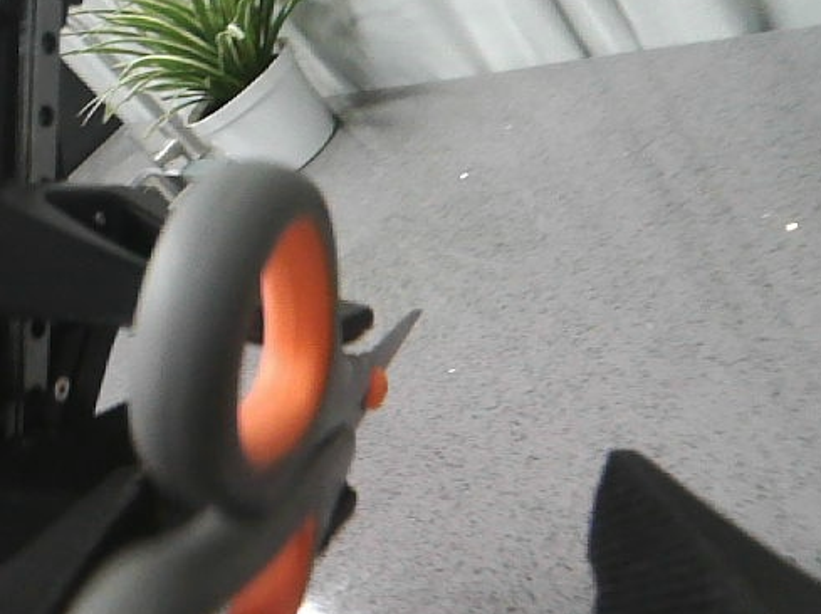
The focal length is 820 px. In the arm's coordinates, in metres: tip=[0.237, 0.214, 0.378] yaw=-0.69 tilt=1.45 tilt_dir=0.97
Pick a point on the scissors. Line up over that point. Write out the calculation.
Scissors: at (249, 470)
Where the gripper would land: (385, 517)
Offset right in the picture: about 0.001 m
Offset up in the picture: about -0.016 m, ignoring height (the point only appears above the landing spot because of the viewpoint)
Picture right, in the arm's axes = (cos(yaw), sin(yaw)) = (cos(-0.69), sin(-0.69)) = (0.771, -0.637)
Picture up, in the arm's axes = (-sin(yaw), cos(yaw)) = (0.637, 0.771)
Move = offset right * picture right + offset up * picture up = 0.001 * (0.771, -0.637) + (-0.016) * (0.637, 0.771) = (-0.009, -0.013) m
New position = tip + move = (0.237, 0.214) + (-0.009, -0.013) = (0.228, 0.201) m
Distance to move = sqrt((-0.009)^2 + (-0.013)^2) = 0.016 m
Already lined up (within 0.02 m)? 0.016 < 0.02, so yes
